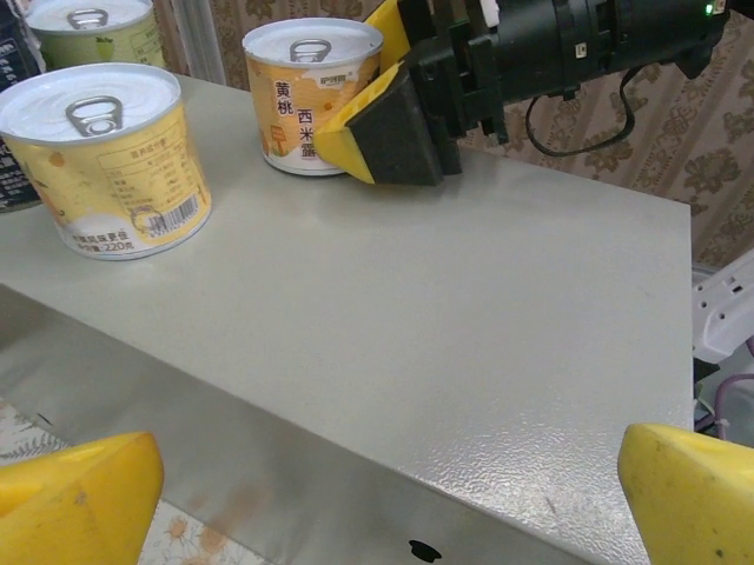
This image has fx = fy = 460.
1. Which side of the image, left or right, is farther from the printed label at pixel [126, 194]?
right
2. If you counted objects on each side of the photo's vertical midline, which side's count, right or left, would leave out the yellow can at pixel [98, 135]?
right
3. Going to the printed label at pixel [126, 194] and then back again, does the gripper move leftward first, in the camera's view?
yes
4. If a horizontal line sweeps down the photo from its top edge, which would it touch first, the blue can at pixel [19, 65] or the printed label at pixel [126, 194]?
the blue can
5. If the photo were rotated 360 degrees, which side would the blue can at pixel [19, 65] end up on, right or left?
left
